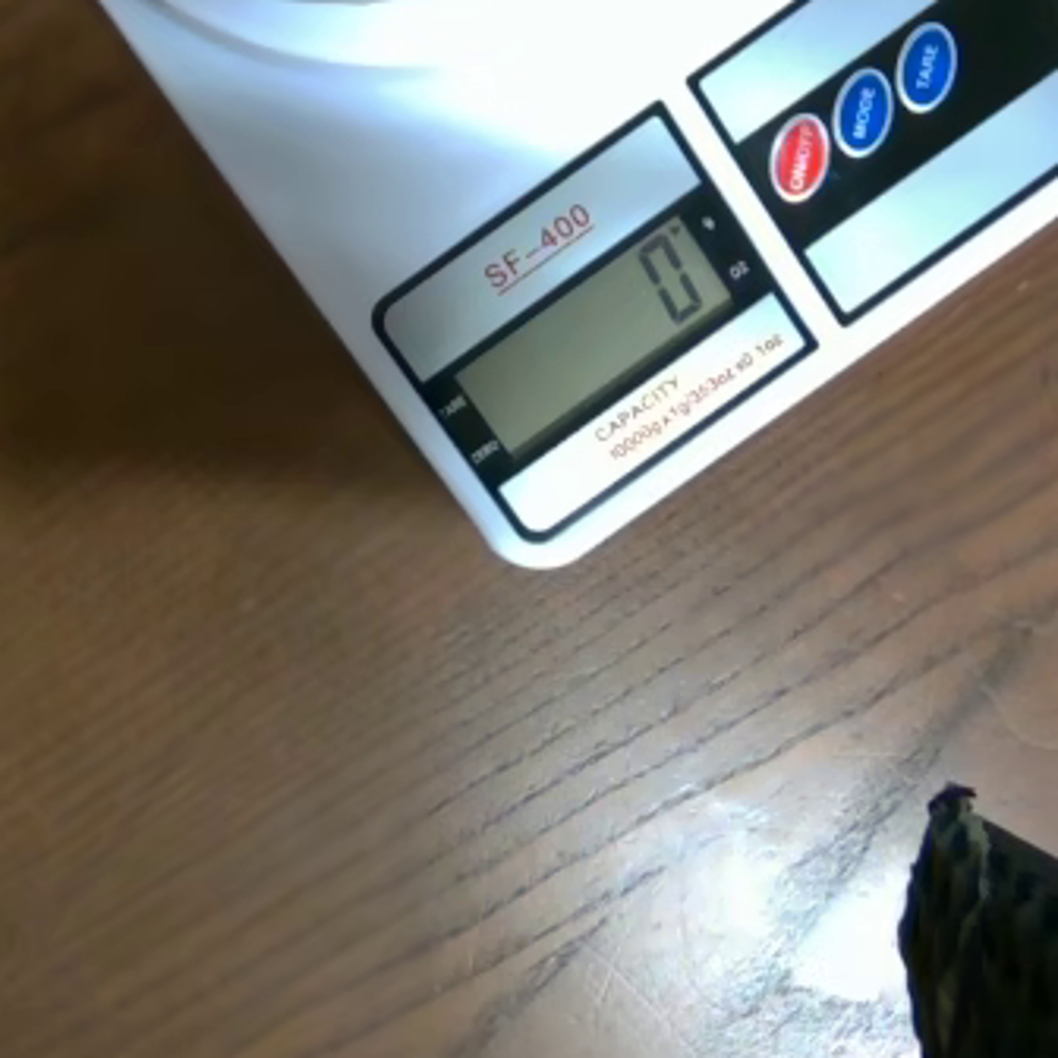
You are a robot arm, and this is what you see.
Q: Someone behind the camera has a finger on the display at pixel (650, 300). Should I tell them to slide it left or right to reach the blue TARE button at pixel (927, 67)?
A: right
Q: Sweeping sideways from the photo's centre, which direction gets you to the edge without ever passing the red button at pixel (801, 149), left or right?
A: left
Q: In the camera image, which way should you not move to go from the display toward the blue TARE button at pixel (927, 67), right or left?
A: left
Q: If you spun the picture half a turn, which of the display or the blue TARE button at pixel (927, 67) would sit lower in the frame?
A: the blue TARE button
Q: Where should a highlight box go to cover the red button at pixel (801, 149), right or left?
A: right
